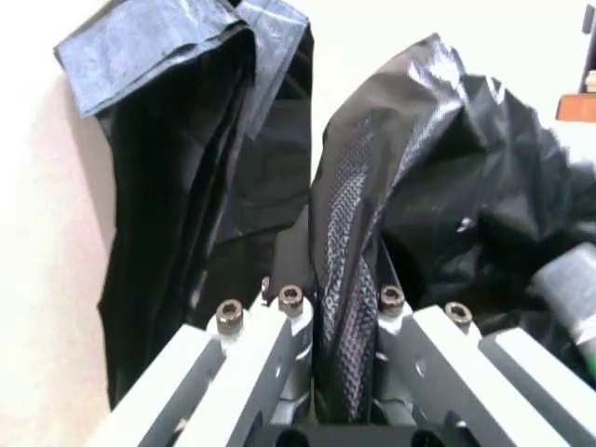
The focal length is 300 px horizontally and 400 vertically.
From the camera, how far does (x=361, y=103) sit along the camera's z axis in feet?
0.369

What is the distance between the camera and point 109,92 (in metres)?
0.222

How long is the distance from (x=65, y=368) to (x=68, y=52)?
24.2cm

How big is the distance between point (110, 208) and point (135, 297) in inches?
3.74

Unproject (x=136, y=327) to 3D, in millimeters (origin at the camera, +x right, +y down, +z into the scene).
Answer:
(-153, 71, 287)

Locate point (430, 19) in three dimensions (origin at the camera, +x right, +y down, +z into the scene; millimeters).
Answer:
(281, -328, 629)

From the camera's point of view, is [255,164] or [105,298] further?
[255,164]

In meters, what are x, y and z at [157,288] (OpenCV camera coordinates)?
(-0.130, 0.043, 0.282)

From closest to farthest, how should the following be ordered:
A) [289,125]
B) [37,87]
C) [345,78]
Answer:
1. [37,87]
2. [289,125]
3. [345,78]

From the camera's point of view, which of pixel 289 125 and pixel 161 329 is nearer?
pixel 161 329

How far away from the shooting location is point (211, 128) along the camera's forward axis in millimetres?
268

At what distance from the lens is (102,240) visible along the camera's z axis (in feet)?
1.067

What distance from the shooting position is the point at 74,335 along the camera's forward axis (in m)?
0.321

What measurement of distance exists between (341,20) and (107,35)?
13.92 inches

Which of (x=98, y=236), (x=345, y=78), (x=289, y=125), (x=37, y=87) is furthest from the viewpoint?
(x=345, y=78)

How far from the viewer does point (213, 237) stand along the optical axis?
294 mm

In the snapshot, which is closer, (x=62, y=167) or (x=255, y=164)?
(x=62, y=167)

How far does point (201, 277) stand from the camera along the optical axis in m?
0.297

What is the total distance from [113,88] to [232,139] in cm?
9.9

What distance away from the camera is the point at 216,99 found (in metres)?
0.266

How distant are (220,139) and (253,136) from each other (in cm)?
3.7

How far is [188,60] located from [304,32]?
11.7 cm

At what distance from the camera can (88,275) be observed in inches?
12.61
